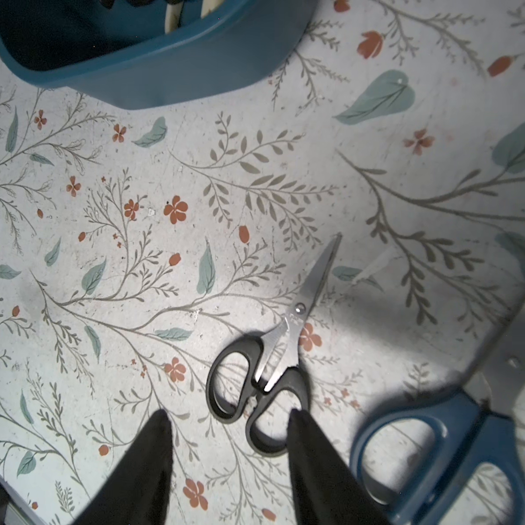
From the hand's current position, the large black-handled scissors at (285, 378) are to the right.
Measured from the fingertips in the gripper frame, the teal storage box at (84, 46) lies 3.9 inches to the left, 4.6 inches up and 6.5 inches forward.
The axial distance from the jaws to the large black-handled scissors at (285, 378) is 2.0 inches.
Along the tool axis, the blade at (513, 356) sits beyond the tool tip by 1.1 inches.
